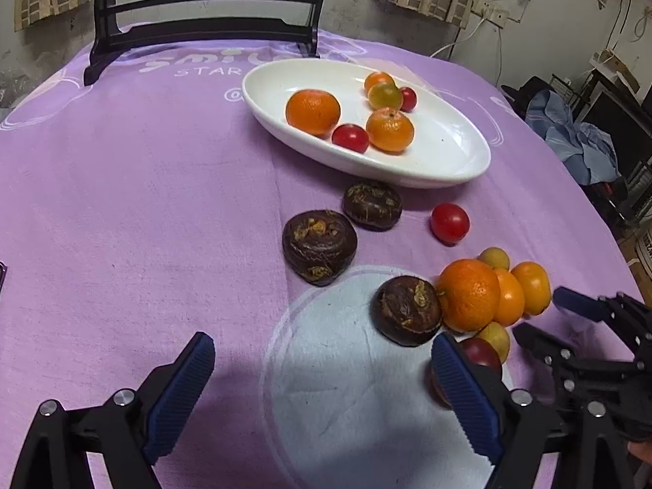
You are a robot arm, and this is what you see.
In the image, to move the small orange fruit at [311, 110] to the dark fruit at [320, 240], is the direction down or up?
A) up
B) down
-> B
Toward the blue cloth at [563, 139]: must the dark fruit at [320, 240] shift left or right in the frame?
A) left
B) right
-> B
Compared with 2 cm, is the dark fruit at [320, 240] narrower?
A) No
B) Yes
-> A
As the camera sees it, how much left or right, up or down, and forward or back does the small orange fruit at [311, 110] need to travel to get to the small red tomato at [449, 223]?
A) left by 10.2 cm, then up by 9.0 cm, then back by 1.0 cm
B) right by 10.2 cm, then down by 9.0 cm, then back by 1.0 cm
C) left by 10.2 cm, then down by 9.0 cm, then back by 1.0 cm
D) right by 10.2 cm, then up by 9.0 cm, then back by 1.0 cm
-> B
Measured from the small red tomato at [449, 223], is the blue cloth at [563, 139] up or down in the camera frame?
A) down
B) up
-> B
